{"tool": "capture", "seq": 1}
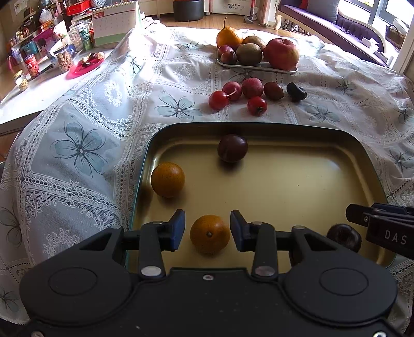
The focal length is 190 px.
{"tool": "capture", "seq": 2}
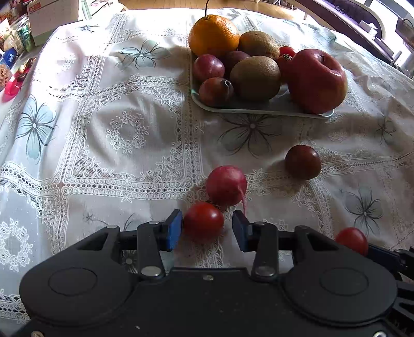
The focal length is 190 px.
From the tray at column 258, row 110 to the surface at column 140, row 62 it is 6.3 inches.
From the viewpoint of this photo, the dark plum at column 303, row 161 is 7.0 inches away.
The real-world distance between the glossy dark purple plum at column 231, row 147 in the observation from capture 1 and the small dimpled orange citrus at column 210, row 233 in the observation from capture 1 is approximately 4.2 inches.
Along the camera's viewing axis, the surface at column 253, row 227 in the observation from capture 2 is 4.1 inches out.
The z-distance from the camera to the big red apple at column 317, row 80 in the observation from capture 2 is 6.4 inches.
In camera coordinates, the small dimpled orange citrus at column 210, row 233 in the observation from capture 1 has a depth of 6.6 inches.
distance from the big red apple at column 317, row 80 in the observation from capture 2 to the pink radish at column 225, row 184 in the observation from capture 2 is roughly 5.7 inches
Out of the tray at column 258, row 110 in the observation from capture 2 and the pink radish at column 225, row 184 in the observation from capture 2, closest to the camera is the pink radish.
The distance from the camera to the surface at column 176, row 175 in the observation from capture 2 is 7.5 inches.
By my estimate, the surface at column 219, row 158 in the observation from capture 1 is 9.9 inches from the camera.
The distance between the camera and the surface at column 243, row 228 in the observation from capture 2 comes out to 4.2 inches.
